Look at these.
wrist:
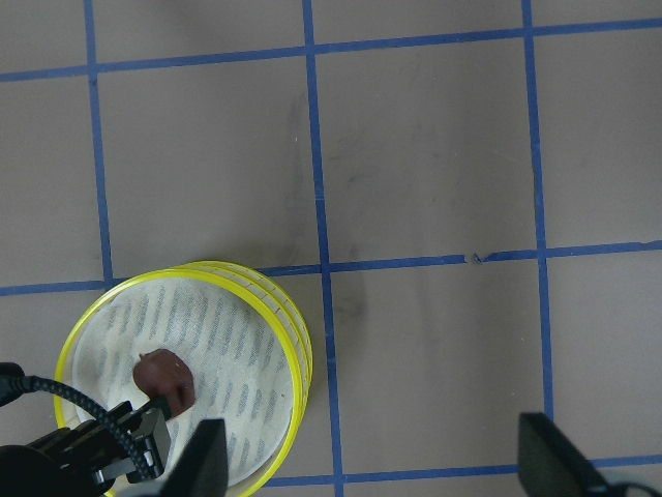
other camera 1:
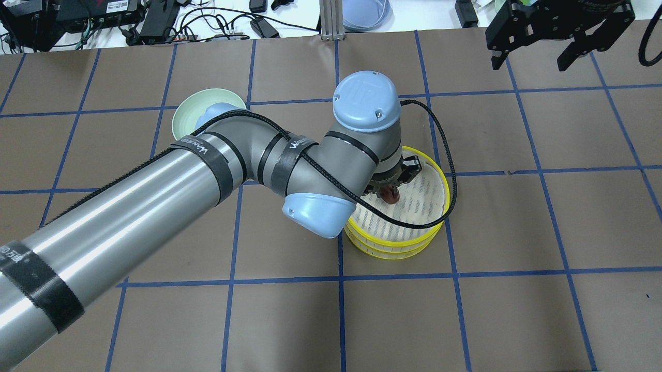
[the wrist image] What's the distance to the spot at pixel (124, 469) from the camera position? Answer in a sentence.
The spot at pixel (124, 469) has a depth from the camera of 30.9 cm.
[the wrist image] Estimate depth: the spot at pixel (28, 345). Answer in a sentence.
The depth of the spot at pixel (28, 345) is 54.3 cm.
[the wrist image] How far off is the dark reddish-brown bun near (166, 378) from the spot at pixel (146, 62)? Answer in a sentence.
The distance of the spot at pixel (146, 62) from the dark reddish-brown bun near (166, 378) is about 34.2 cm.
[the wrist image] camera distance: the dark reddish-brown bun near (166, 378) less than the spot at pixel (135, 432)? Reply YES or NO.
NO
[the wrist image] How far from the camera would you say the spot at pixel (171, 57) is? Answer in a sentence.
The depth of the spot at pixel (171, 57) is 52.7 cm.
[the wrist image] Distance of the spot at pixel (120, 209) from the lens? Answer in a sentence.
The distance from the camera to the spot at pixel (120, 209) comes out to 53.5 cm.
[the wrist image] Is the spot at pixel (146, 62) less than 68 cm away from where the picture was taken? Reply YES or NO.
YES
